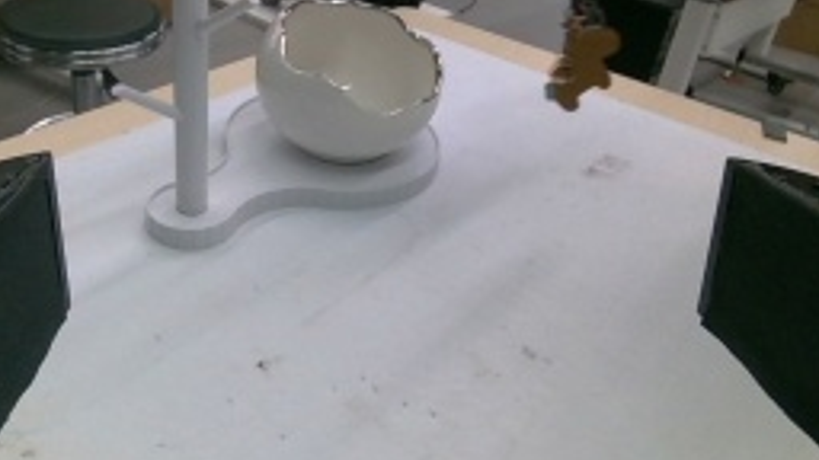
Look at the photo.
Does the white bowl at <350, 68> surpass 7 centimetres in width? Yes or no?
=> Yes
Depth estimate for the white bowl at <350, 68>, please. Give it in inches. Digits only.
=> 21.5
